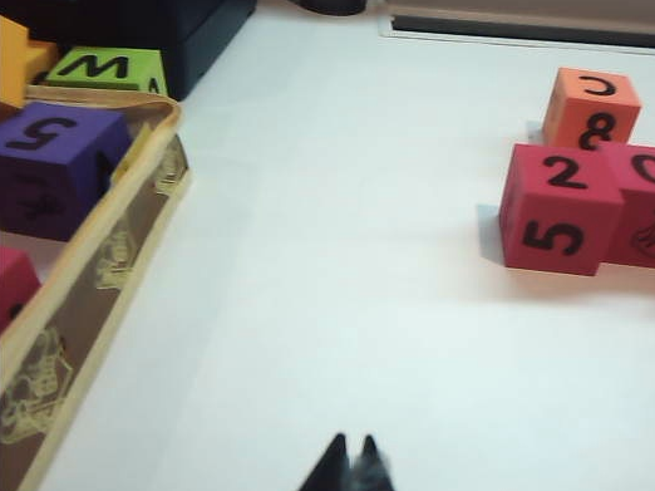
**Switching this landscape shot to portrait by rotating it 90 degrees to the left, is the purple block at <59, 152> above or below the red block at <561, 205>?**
below

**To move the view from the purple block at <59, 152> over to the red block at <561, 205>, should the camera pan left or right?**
right

